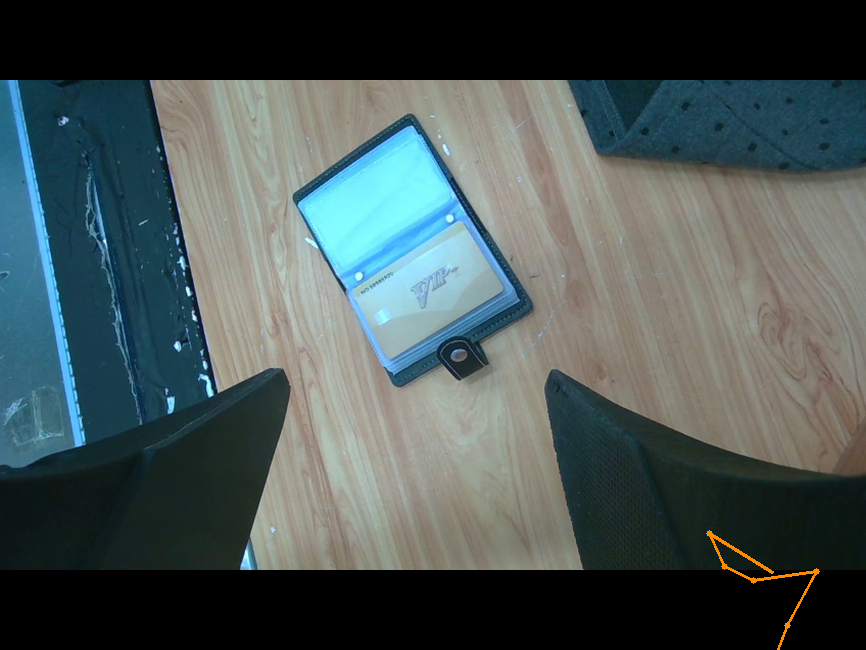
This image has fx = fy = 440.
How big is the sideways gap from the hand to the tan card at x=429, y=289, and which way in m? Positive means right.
0.006
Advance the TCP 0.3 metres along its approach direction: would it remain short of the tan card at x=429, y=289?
No.
